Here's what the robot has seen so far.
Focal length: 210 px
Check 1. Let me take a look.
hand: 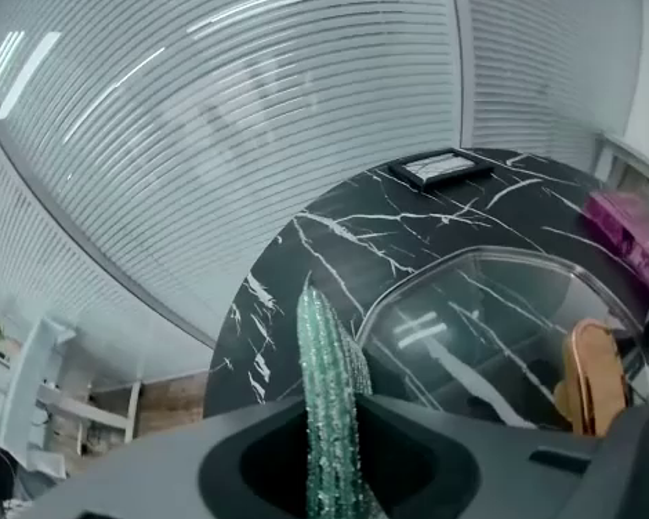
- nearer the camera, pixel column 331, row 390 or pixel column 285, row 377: pixel column 331, row 390
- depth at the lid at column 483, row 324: 137 mm
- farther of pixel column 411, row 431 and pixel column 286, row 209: pixel column 286, row 209
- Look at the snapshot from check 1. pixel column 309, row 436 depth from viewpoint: 62 mm
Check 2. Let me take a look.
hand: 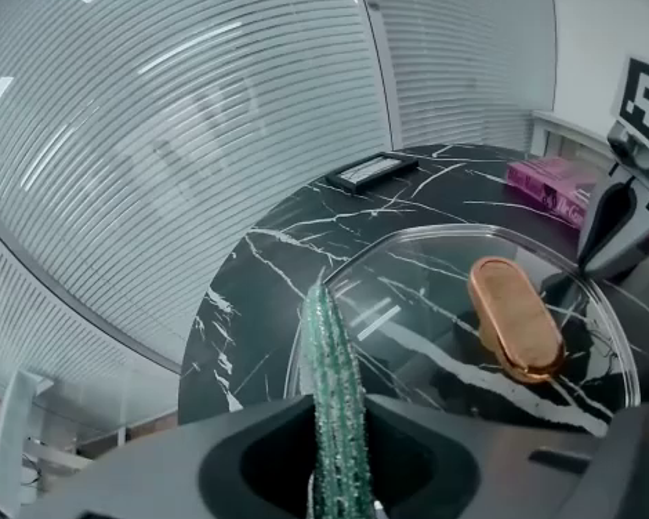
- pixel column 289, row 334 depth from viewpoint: 185 mm
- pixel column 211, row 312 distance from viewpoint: 244 mm
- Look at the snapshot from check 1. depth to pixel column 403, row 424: 57 mm
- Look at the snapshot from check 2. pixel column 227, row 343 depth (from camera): 200 mm
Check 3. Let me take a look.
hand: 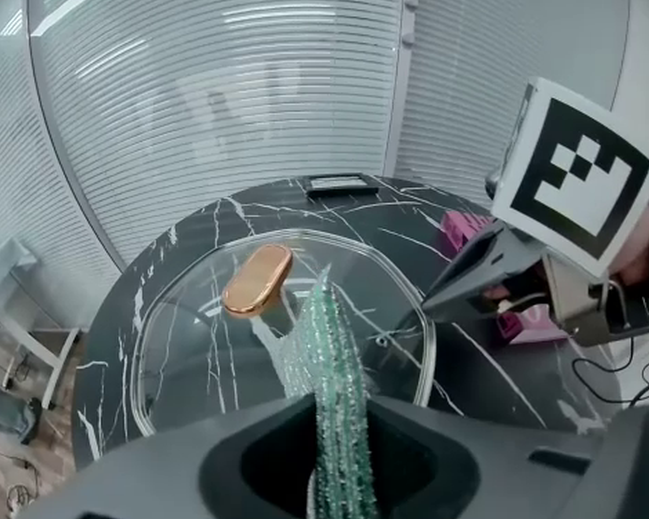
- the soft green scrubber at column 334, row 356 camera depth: 93 mm
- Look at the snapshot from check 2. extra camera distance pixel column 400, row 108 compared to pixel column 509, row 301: 416 mm
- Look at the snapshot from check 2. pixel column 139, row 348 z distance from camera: 582 mm
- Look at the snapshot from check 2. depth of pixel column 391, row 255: 221 mm
